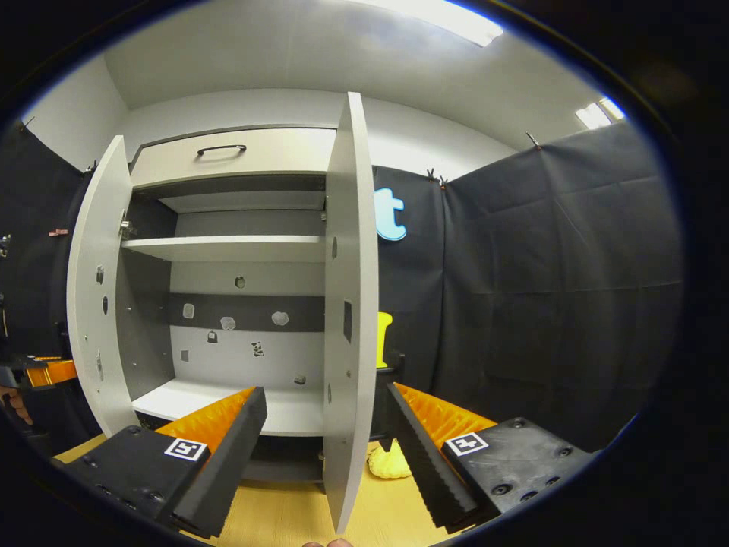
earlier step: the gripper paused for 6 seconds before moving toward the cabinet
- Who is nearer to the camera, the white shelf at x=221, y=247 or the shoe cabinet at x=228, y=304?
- The white shelf.
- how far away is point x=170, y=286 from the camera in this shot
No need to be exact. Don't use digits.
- Fifty-four centimetres.
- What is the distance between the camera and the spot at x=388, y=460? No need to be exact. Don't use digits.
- Forty-eight centimetres.
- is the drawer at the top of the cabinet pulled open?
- no, it's shut
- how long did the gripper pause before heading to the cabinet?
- it paused for 6 seconds.
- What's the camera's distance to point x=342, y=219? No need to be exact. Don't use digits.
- Twenty-six centimetres.
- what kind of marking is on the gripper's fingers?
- each one has a small black and white square tag on it.
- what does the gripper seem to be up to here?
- it looks like it's opening or closing the doors of a cabinet.
